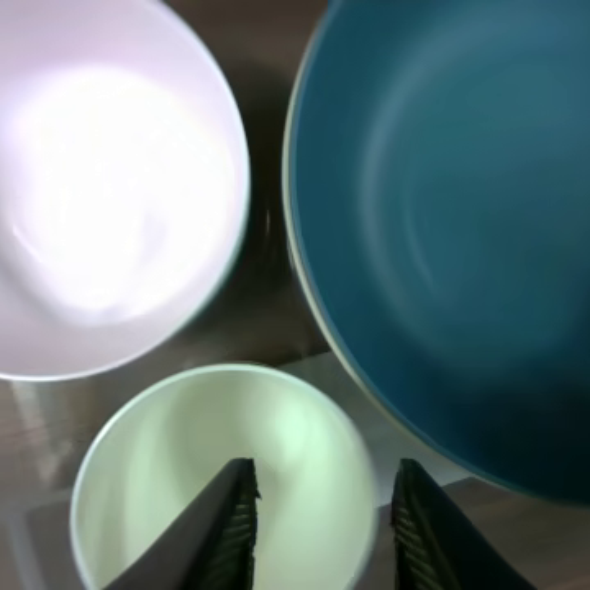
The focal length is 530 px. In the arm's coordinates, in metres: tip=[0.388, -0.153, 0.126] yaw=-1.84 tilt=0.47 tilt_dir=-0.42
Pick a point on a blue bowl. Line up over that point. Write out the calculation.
Blue bowl: at (569, 158)
Spot straight below the gripper: (303, 376)
Gap right in the picture ≈ 0.104 m
Gap up in the picture ≈ 0.090 m
Picture right, in the arm's axes = (cos(yaw), sin(yaw)) = (cos(-1.84), sin(-1.84)) = (-0.266, -0.964)
Picture up, in the arm's axes = (-sin(yaw), cos(yaw)) = (0.964, -0.266)
Move = gap right * picture right + gap up * picture up = 0.104 * (-0.266, -0.964) + 0.090 * (0.964, -0.266) = (0.059, -0.124) m
Goal = tip + move = (0.388, -0.153) + (0.059, -0.124) = (0.447, -0.277) m
Length of the move = sqrt(0.059^2 + (-0.124)^2) = 0.137 m
Lined up before moving (within 0.02 m)? 0.137 >= 0.02, so no
